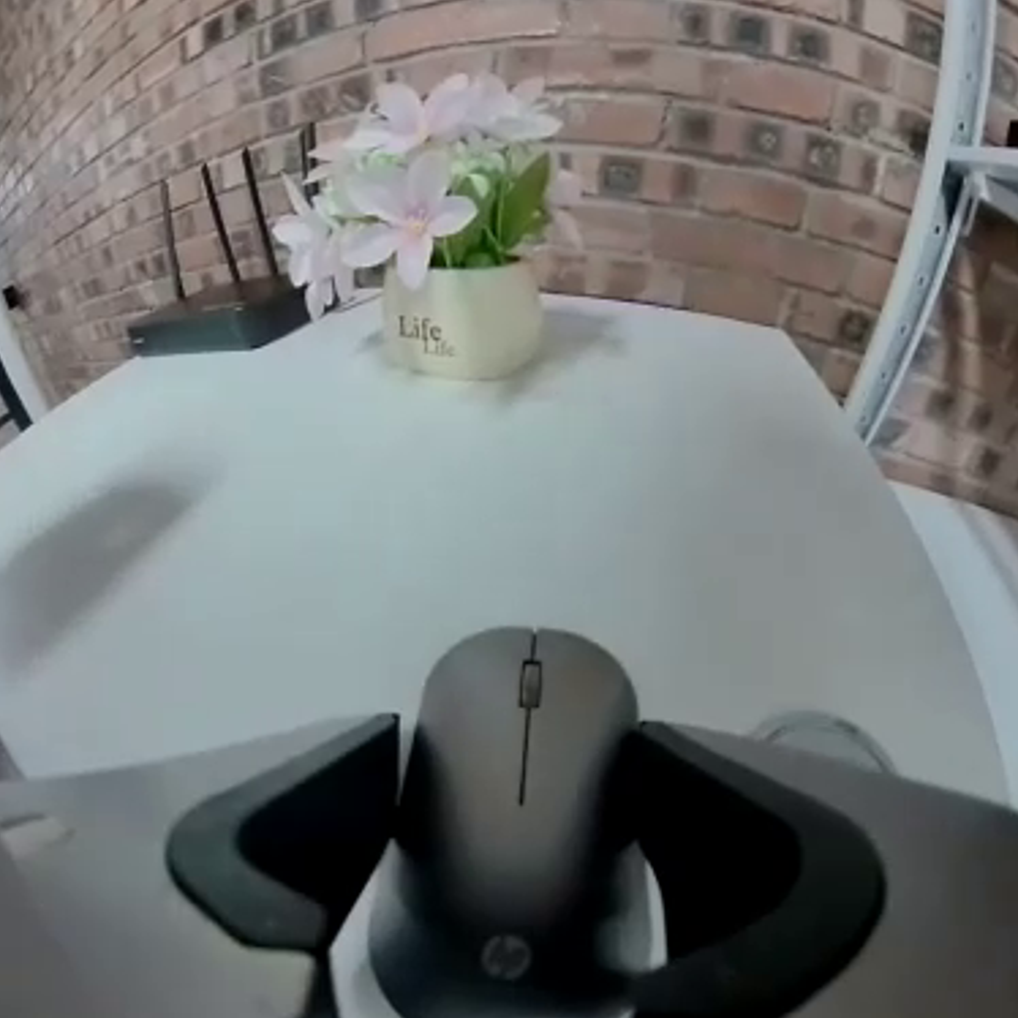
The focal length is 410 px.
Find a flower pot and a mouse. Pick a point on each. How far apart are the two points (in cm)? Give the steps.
Flower pot: pixel (472, 322), depth ≈ 26.3 cm
Mouse: pixel (515, 831), depth ≈ 7.6 cm
Gap across the image ≈ 20.4 cm
Depth gap = 26.3 - 7.6 = 18.7 cm
Total distance = √(gap across the image² + depth gap²) = √(20.4² + 18.7²) = 27.7 cm
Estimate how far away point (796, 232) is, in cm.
35.7
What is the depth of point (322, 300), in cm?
29.3
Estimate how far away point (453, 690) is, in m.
0.101
